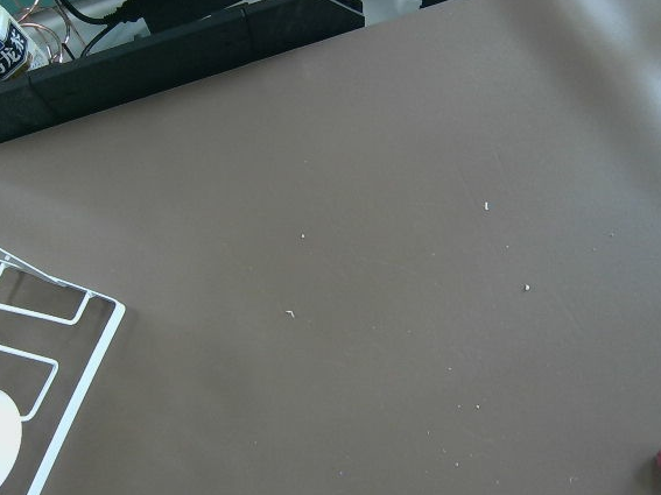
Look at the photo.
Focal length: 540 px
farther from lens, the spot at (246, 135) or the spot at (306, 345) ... the spot at (246, 135)
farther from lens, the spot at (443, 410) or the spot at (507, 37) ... the spot at (507, 37)
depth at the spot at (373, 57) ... 0.487 m
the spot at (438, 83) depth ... 0.475 m
